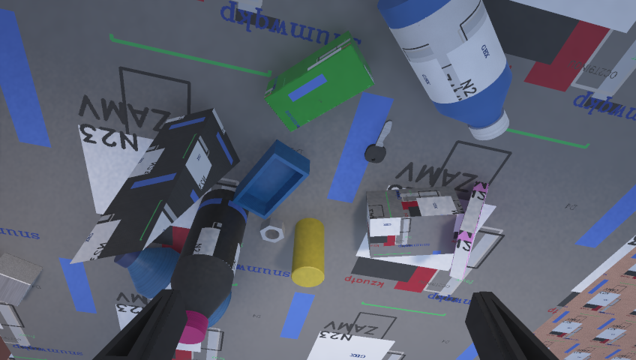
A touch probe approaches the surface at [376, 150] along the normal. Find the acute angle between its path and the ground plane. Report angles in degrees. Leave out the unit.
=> 89
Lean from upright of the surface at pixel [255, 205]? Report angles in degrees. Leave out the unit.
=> 0
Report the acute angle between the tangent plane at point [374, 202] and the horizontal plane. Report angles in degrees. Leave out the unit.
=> 90
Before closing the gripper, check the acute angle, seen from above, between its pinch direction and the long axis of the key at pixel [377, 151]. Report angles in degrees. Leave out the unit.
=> 74
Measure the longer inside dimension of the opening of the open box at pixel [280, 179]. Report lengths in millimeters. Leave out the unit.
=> 70
